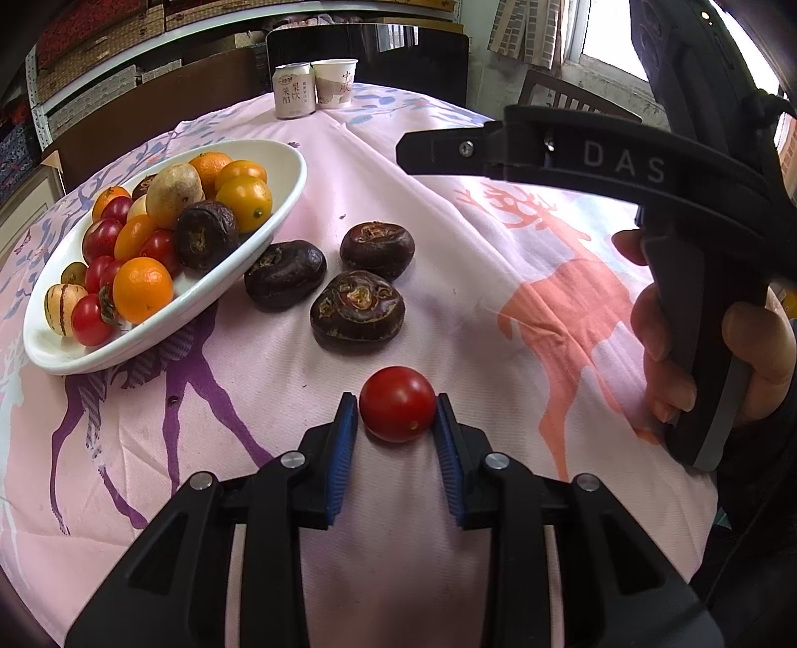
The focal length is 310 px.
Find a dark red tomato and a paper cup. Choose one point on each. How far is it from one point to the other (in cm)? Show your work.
Dark red tomato: at (397, 399), depth ≈ 10.6 cm
Paper cup: at (333, 73), depth ≈ 33.4 cm
Difference across the image ≈ 41.7 cm
Depth difference = 33.4 − 10.6 = 22.8 cm
Distance = √(difference across the image² + depth difference²) = √(41.7² + 22.8²) = 47.5 cm
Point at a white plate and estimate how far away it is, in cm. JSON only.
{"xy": [178, 313], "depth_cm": 10.5}
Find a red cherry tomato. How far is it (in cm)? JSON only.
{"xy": [159, 246], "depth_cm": 13.2}
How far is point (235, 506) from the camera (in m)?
0.06
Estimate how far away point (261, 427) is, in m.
0.12
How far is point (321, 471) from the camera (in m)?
0.08
